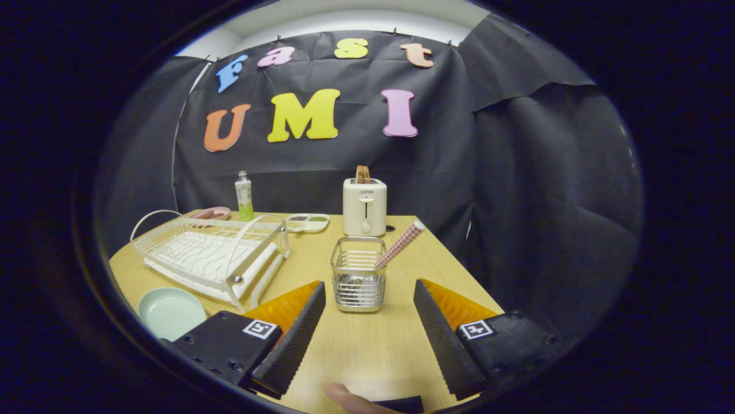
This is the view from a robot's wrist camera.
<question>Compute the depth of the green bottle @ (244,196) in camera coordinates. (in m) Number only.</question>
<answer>0.537</answer>
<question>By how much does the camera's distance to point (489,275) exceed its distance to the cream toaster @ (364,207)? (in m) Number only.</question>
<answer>0.194</answer>
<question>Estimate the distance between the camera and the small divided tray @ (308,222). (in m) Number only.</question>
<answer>0.614</answer>
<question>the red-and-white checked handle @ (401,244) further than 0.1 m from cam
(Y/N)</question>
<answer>Y</answer>
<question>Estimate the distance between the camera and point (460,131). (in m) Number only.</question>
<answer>0.788</answer>
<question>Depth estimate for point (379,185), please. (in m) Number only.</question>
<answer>0.493</answer>
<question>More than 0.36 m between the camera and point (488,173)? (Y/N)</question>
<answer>Y</answer>
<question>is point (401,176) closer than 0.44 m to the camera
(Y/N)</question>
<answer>N</answer>
